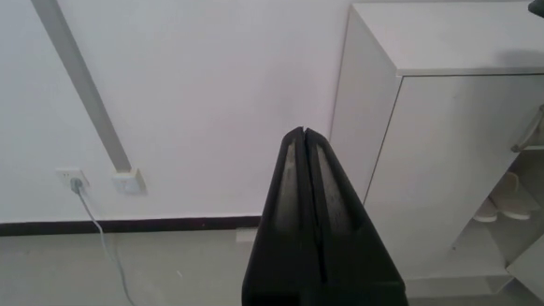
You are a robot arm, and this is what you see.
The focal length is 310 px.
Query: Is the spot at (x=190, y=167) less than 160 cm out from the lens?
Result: yes
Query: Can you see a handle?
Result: yes
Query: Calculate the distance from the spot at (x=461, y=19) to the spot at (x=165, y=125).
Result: around 64.7 cm
